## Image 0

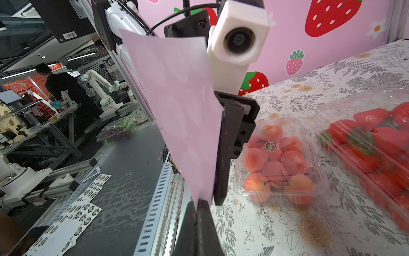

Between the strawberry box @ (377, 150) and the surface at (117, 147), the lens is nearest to the strawberry box @ (377, 150).
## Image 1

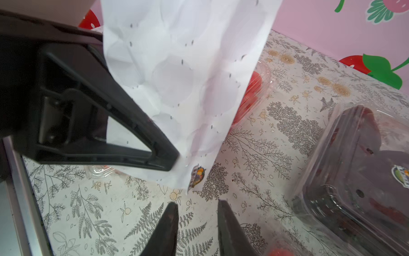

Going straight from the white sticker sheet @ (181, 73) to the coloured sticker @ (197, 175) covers 6.7 cm.
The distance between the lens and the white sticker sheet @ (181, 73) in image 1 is 7.2 cm.
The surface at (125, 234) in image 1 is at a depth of 20.5 cm.
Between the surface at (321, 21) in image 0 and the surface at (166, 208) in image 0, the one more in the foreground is the surface at (166, 208) in image 0.
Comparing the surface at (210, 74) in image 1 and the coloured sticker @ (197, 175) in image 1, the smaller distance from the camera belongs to the surface at (210, 74) in image 1.
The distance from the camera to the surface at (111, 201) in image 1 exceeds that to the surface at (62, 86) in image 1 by 15.2 cm.
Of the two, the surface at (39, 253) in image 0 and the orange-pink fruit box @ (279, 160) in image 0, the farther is the surface at (39, 253) in image 0.
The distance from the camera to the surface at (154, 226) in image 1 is 21.3 cm.
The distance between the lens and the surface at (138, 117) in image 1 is 8.0 cm.
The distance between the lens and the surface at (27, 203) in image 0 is 60.2 cm.
